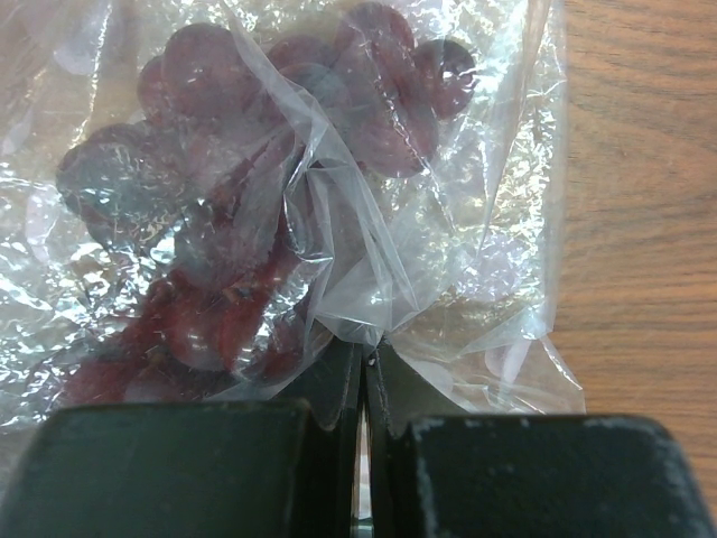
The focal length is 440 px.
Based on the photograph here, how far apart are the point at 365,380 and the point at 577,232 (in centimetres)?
9.5

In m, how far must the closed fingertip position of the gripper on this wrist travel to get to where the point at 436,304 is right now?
0.030

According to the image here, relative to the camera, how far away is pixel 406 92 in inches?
5.05

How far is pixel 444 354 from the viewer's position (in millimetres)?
170

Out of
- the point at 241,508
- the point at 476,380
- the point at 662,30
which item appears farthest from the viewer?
the point at 476,380

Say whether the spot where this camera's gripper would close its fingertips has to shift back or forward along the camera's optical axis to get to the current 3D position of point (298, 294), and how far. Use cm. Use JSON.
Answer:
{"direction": "back", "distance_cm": 2.3}

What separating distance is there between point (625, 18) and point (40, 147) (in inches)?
7.04

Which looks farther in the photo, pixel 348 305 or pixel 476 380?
pixel 476 380

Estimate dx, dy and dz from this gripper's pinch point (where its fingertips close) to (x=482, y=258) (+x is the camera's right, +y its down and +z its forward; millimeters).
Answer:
(41, -24, 4)

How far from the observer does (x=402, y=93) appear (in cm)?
12.8

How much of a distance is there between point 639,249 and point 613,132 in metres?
0.042

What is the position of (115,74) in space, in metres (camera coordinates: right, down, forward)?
(-0.076, -0.060, 0.131)

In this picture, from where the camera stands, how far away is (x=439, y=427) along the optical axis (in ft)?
0.107

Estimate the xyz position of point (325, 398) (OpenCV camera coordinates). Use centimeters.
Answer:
(-0.8, 2.2, 8.1)

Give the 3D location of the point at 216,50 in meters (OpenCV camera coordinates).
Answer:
(-0.042, -0.063, 0.122)

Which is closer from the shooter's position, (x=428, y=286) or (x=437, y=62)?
(x=437, y=62)

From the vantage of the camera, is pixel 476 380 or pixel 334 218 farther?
pixel 476 380

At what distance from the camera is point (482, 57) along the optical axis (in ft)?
0.418

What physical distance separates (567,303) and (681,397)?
71mm

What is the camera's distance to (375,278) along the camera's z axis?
141 millimetres

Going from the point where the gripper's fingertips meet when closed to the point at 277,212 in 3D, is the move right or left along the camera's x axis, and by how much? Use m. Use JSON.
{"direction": "left", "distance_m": 0.024}

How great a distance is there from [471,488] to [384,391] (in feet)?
0.181

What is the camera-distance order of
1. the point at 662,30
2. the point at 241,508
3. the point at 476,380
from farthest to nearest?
1. the point at 476,380
2. the point at 662,30
3. the point at 241,508

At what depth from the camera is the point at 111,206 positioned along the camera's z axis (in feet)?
0.423

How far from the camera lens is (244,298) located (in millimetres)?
126

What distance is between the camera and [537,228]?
148 millimetres

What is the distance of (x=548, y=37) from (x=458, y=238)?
63mm
